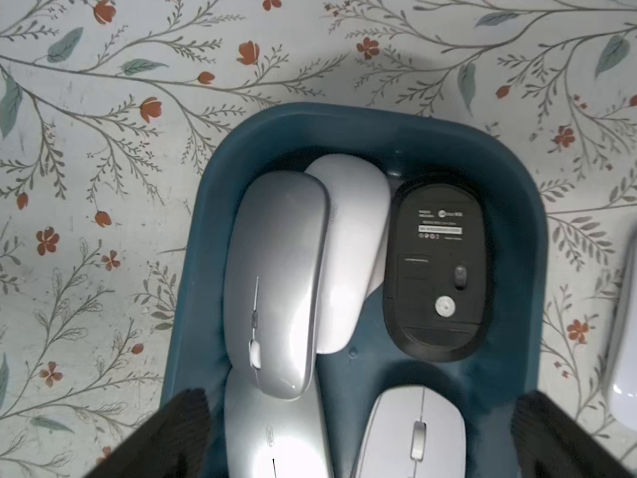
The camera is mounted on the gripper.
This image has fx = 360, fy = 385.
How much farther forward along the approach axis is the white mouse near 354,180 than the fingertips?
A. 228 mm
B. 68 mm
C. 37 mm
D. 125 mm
D. 125 mm
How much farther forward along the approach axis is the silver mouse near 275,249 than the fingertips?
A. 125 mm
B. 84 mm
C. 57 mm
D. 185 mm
B. 84 mm
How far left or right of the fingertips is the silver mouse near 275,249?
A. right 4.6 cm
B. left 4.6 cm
B. left 4.6 cm
